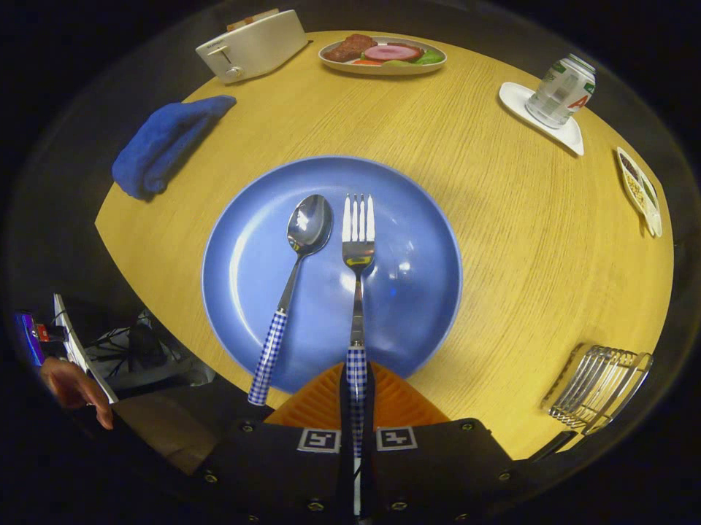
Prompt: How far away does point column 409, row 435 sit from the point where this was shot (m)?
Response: That's 0.059 m.

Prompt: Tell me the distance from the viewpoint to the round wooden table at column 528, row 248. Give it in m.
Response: Roughly 0.175 m from the viewpoint.

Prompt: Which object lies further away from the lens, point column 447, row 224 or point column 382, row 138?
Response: That would be point column 382, row 138.

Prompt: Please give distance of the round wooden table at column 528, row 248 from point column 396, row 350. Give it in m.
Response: roughly 0.158 m

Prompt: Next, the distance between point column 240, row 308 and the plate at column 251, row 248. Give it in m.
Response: 0.059 m

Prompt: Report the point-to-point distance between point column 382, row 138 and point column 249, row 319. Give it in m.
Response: approx 0.232 m

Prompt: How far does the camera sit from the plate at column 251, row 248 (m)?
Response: It's 0.194 m away.

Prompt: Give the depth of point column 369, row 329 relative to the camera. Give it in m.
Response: 0.176 m.

